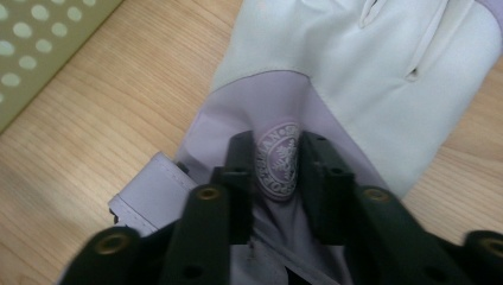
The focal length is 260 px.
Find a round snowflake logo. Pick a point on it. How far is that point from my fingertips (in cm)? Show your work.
Where the fingertips would meet: at (271, 157), depth ~ 11.2 cm
Round snowflake logo: at (277, 145), depth ~ 10.5 cm
Ahead = object depth - fingertip depth = 10.5 - 11.2 = -0.7 cm
Right of the fingertips ~ 0.2 cm
Down from the fingertips ~ -0.5 cm
Straight-line distance = sqrt(ahead**2 + right**2 + down**2) = sqrt((-0.7)**2 + 0.2**2 + (-0.5)**2) = 0.9 cm
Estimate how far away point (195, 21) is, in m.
0.195
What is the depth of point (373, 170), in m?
0.129
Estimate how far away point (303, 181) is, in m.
0.097
